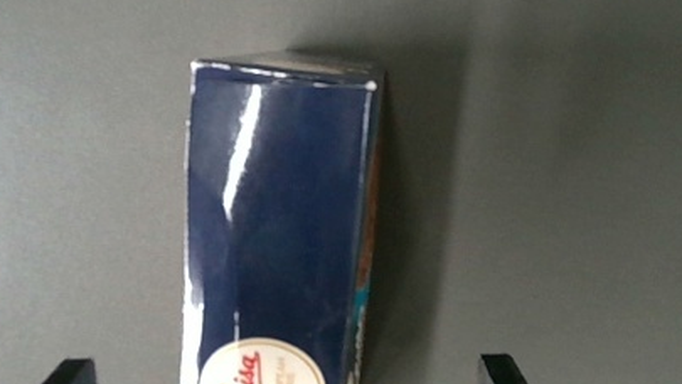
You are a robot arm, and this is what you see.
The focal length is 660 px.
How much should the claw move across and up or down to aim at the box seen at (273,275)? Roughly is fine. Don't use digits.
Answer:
Left by zero millimetres, up by twenty-seven millimetres
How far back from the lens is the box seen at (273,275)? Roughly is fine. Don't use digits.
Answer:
One hundred forty-four millimetres
